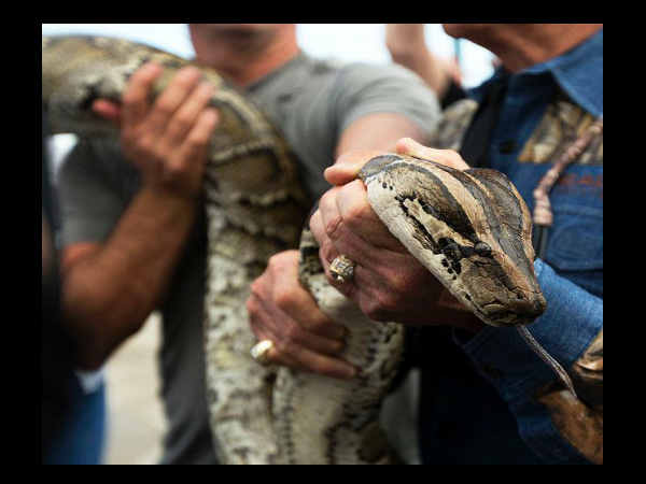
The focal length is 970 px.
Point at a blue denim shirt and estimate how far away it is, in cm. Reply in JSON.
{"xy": [562, 250], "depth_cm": 94.3}
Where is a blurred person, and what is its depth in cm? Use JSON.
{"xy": [164, 195], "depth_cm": 127.1}
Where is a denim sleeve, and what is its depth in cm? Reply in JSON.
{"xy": [539, 378], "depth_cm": 90.2}
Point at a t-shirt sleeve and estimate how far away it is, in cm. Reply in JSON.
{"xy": [383, 95], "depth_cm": 117.6}
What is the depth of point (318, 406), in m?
1.078
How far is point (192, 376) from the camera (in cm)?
125.2
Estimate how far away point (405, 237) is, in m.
0.817
